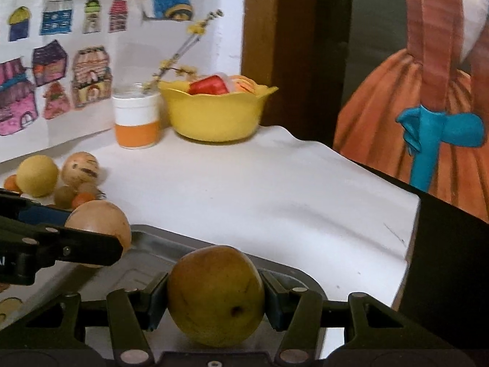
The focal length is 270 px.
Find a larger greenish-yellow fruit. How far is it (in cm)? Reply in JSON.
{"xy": [215, 286], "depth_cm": 11.0}
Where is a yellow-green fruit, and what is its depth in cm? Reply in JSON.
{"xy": [36, 176], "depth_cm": 29.5}
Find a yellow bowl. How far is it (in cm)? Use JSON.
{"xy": [231, 116], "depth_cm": 42.8}
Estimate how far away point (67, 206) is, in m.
0.294
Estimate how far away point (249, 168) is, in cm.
40.6
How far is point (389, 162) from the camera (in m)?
0.620
